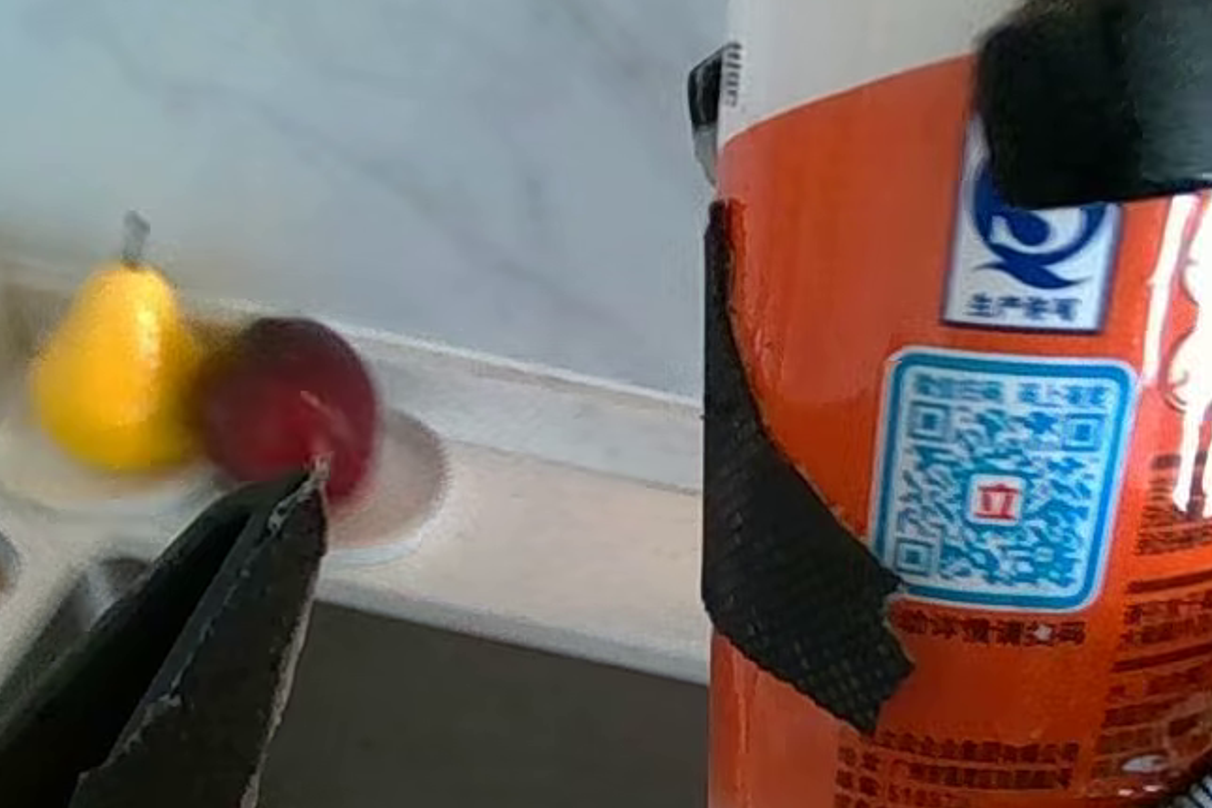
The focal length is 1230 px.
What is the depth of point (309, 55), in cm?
46.0
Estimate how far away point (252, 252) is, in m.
0.52
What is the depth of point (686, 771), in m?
0.55
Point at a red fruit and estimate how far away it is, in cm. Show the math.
Location: (290, 393)
Edge pixels: (200, 383), (376, 423)
Apparent span = √((376 − 200)² + (423 − 383)²) = 180 px
True span ≈ 7.4 cm
Depth = focal length × true span / apparent span = 1230 × 7.4 / 180 = 50.6 cm
